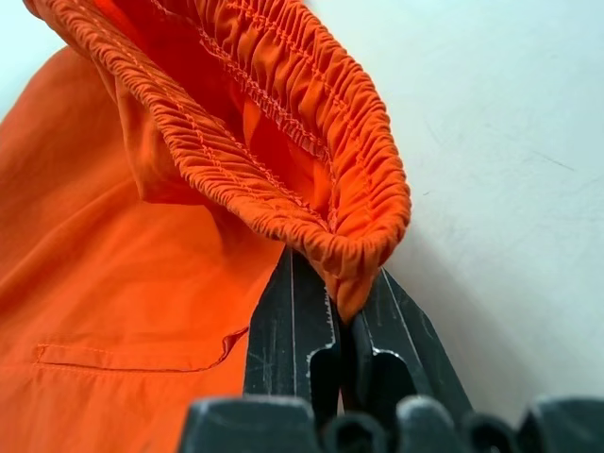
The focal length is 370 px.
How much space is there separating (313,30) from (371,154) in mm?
38

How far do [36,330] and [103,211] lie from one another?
0.195 feet

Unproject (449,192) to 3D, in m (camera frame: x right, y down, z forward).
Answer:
(0.073, -0.016, 0.178)

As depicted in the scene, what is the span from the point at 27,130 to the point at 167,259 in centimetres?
11.0

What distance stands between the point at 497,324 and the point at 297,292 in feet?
0.364

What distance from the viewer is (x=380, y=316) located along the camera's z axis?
6.2cm

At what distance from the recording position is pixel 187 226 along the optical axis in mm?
171

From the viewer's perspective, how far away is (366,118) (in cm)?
7.8

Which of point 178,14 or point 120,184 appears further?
point 120,184

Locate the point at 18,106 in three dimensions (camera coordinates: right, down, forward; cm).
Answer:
(-15.4, -6.6, 20.3)

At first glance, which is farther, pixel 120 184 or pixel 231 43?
pixel 120 184

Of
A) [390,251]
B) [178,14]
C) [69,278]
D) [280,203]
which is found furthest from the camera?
[69,278]

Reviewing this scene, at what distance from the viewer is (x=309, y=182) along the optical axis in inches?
4.10

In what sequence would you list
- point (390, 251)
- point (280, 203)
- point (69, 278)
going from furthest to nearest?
point (69, 278) → point (280, 203) → point (390, 251)

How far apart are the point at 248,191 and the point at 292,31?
0.043m

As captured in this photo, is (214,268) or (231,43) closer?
(231,43)

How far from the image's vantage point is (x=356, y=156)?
76 mm

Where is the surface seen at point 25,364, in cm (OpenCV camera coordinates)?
(-12.1, 6.2, 16.3)

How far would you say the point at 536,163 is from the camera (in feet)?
0.574

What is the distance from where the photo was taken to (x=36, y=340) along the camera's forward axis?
0.159 metres

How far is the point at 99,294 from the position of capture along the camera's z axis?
0.528 feet

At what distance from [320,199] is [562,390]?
0.111 metres

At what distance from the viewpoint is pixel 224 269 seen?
158mm
